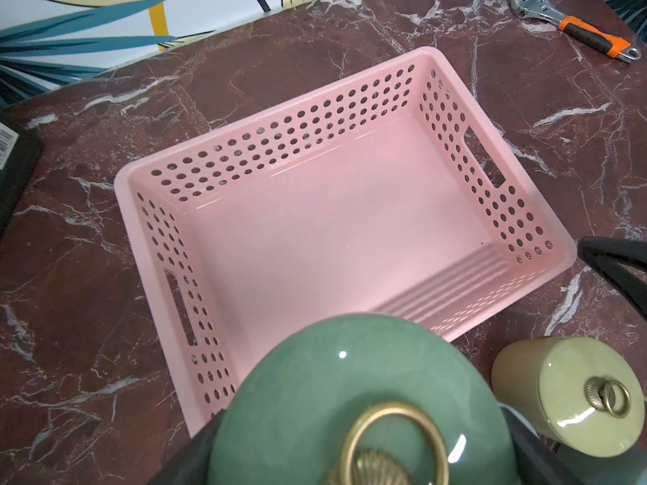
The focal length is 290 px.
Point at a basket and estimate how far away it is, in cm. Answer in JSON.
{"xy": [334, 207], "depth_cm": 34.4}
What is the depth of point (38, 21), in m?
0.34
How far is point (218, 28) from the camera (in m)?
0.44
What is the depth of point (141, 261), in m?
0.23
